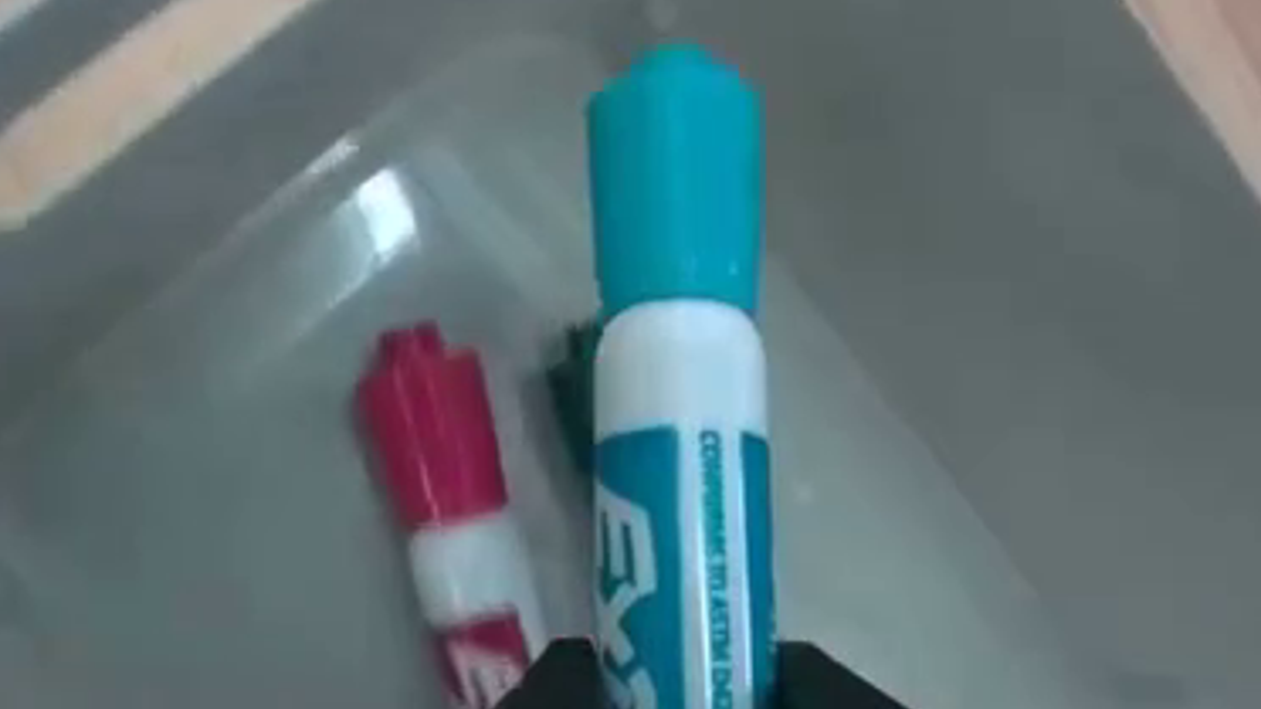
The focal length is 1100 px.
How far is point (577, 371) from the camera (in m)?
0.169
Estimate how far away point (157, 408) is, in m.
0.157
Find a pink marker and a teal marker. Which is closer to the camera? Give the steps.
Pink marker: at (442, 520), depth ~ 15.6 cm
Teal marker: at (676, 452), depth ~ 9.4 cm
Compare the depths: 9.4 < 15.6
Closer: teal marker
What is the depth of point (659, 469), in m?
0.094
